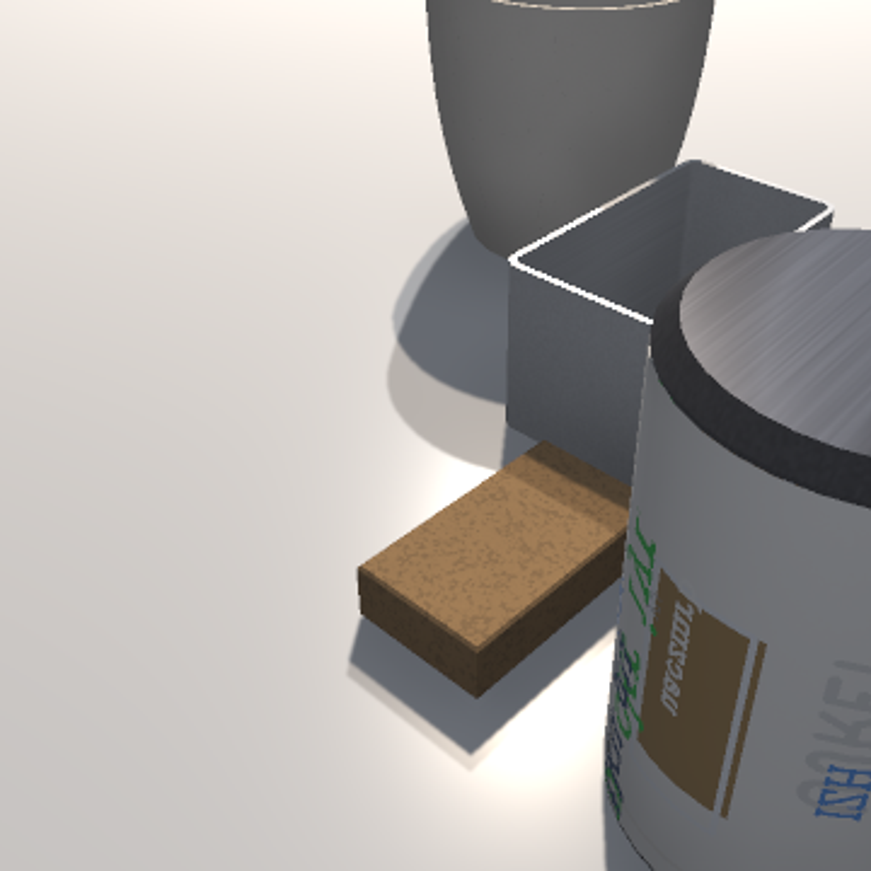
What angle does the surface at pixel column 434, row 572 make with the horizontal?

around 0°

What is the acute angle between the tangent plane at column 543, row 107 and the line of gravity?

around 6°

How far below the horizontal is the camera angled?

around 37°

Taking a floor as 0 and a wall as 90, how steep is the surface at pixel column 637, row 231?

around 90°

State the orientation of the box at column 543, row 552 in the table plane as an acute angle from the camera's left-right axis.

around 45°

